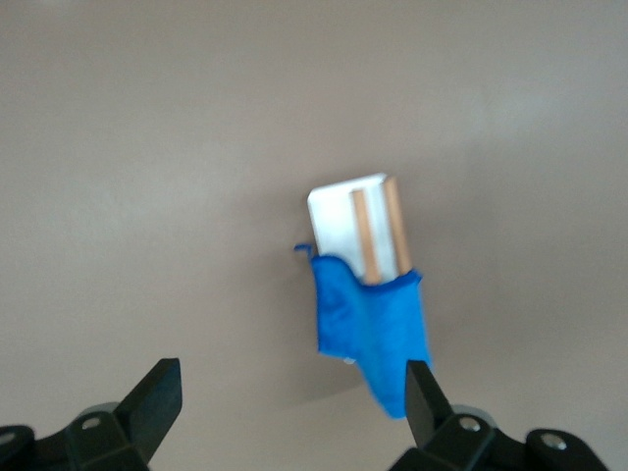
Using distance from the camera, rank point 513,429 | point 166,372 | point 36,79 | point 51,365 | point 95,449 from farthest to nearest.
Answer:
point 513,429 → point 51,365 → point 36,79 → point 166,372 → point 95,449

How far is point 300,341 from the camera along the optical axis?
0.52m

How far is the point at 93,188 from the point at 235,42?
251 millimetres

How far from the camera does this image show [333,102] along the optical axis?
490 millimetres

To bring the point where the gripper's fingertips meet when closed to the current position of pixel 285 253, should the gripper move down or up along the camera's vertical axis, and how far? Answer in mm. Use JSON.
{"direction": "up", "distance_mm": 44}

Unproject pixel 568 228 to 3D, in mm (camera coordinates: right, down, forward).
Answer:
(368, -17, 551)

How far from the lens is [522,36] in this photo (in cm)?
51.1

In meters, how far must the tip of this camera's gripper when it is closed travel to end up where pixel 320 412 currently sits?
0.41

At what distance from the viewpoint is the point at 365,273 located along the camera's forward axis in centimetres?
48.2

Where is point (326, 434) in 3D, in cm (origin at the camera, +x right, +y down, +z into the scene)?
(1.3, 27.8, 54.1)

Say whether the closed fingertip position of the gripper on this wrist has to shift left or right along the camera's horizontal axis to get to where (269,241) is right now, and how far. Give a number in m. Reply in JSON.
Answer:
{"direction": "left", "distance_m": 0.052}

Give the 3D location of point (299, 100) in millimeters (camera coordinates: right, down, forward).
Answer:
(-22, -178, 485)

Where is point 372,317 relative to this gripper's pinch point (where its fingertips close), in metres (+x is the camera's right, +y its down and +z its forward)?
(0.070, 0.021, 0.244)

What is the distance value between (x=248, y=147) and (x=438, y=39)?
28.7cm

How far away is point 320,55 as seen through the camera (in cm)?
48.1

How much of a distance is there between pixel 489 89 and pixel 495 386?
16.85 inches

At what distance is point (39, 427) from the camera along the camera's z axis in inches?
19.32

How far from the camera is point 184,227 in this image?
48.5cm

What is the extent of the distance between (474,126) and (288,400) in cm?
45.7

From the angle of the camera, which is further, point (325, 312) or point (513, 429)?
point (513, 429)

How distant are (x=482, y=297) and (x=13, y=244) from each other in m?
0.62

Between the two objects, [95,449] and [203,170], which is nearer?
[95,449]

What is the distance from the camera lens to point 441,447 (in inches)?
3.68

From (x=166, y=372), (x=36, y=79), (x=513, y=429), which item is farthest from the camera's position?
(x=513, y=429)

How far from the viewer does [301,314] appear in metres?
0.52

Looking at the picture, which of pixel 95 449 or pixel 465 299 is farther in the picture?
pixel 465 299

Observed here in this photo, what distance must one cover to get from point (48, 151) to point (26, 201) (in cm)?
6.7
